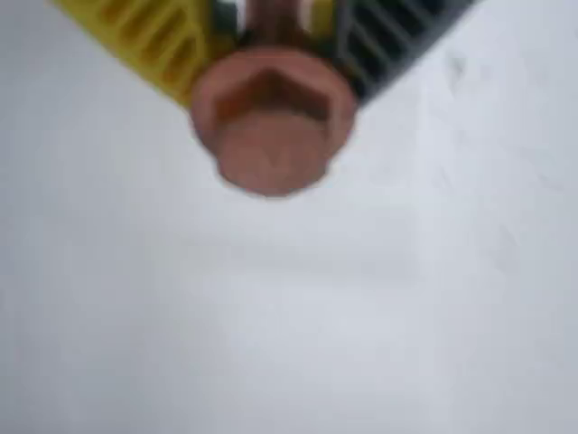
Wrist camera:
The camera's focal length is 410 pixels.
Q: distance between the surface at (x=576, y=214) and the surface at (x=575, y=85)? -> 72 mm
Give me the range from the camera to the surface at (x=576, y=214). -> 232 mm
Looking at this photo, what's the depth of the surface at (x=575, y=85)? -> 227 mm
